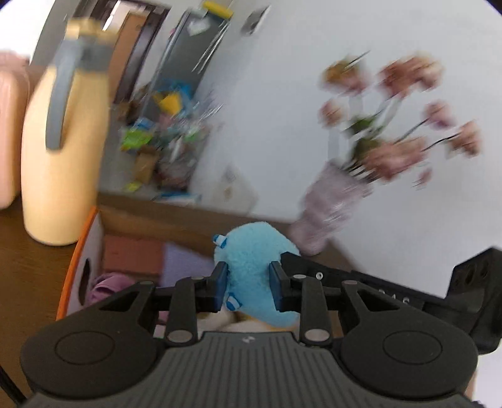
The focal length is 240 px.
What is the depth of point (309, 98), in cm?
100.5
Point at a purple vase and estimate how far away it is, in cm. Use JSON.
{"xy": [330, 201], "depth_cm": 54.9}
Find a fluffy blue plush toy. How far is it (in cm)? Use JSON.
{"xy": [250, 247], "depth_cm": 15.0}
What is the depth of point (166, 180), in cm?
200.2
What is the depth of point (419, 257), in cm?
53.1
